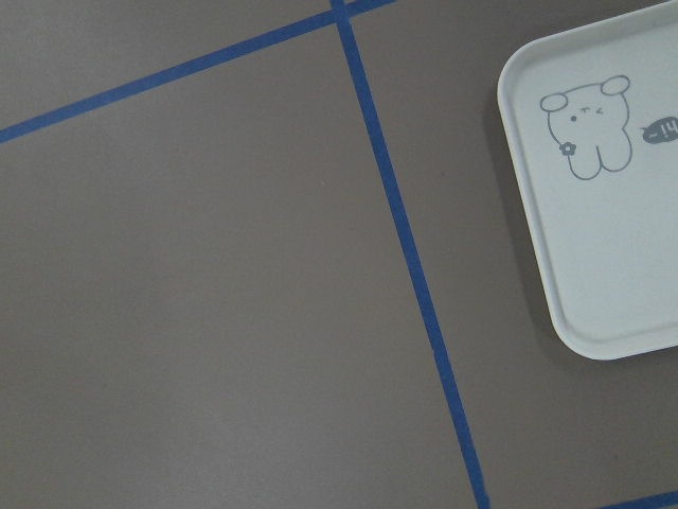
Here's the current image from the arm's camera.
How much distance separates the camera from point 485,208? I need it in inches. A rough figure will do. about 14 inches
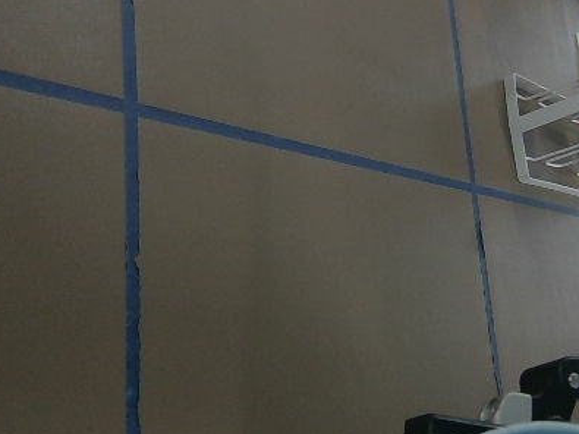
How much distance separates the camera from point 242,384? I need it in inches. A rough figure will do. about 18 inches
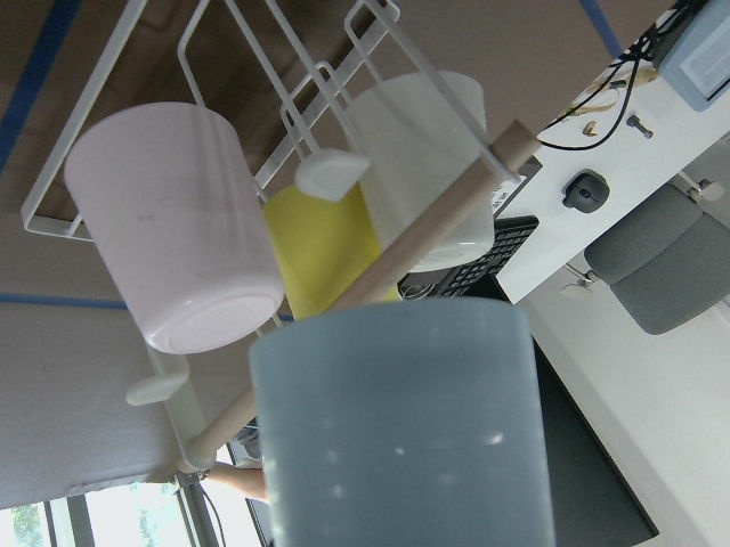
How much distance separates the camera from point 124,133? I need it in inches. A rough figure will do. about 8 inches
